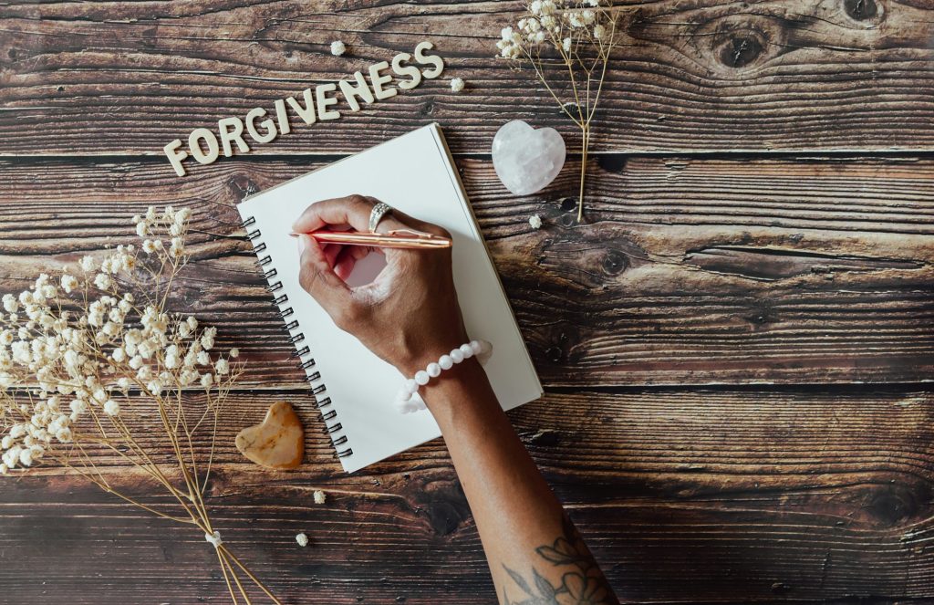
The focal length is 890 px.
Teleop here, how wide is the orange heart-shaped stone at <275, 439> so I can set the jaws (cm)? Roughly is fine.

~5 centimeters

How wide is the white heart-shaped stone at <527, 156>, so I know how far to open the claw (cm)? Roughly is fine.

~5 centimeters

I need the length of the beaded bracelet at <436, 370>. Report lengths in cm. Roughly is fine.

~7 centimeters

